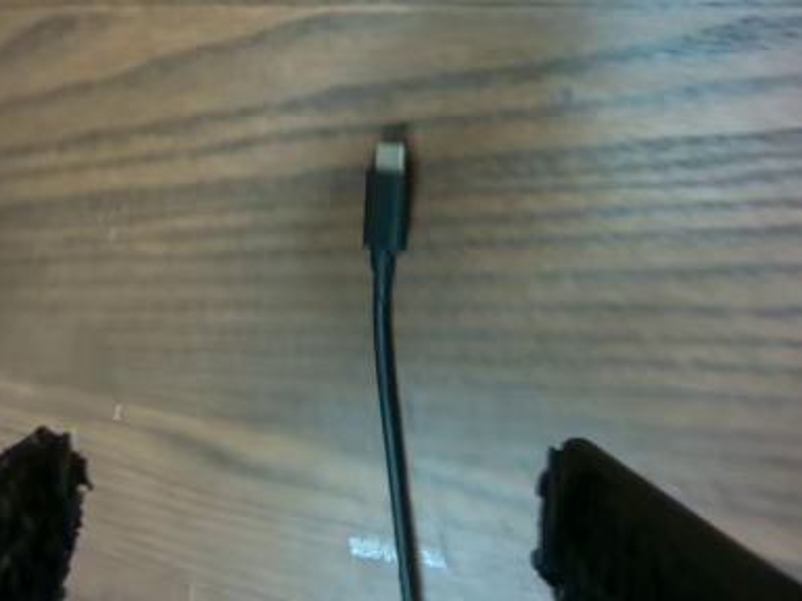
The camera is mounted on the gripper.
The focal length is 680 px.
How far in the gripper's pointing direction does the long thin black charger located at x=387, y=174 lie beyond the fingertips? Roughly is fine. 9 centimeters.
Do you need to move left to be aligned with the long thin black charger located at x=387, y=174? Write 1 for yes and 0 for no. 0
